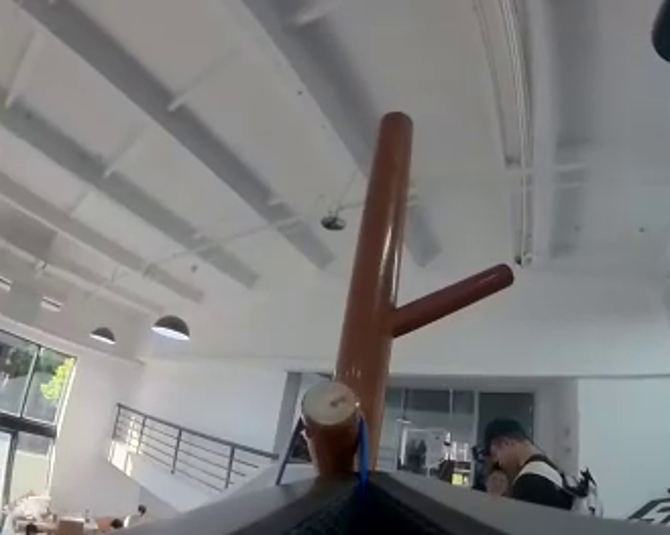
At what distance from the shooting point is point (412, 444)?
4414 millimetres

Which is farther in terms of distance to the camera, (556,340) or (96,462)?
(96,462)

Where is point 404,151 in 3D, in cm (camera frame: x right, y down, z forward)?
(5.6, -9.8, 25.0)

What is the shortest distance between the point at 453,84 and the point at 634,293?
2.882 meters

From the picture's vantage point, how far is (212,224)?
4135 mm

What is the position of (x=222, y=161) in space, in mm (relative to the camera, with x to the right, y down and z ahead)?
(-1174, -1131, 3186)

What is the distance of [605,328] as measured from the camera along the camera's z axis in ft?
8.124

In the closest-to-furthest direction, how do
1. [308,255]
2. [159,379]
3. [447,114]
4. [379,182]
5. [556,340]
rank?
[379,182]
[447,114]
[556,340]
[308,255]
[159,379]

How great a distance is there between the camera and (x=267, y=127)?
278.0 centimetres

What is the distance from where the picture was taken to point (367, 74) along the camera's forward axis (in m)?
2.161

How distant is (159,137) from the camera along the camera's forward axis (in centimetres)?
295.3

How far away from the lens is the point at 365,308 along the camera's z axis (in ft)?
0.585

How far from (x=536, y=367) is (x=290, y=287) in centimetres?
358.6

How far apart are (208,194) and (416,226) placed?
2460 millimetres

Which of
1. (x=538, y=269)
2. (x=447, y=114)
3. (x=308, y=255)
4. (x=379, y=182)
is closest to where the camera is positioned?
(x=379, y=182)

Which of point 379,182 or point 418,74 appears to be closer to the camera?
point 379,182

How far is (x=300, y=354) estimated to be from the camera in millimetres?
4092

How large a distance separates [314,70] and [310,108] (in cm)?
28.9

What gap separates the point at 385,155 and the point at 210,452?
526.8cm

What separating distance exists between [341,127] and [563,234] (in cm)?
251.9

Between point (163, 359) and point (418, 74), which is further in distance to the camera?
point (163, 359)

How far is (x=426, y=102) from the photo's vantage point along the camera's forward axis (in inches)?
87.91

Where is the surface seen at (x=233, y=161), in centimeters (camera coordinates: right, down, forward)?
(-107.8, -114.0, 323.2)
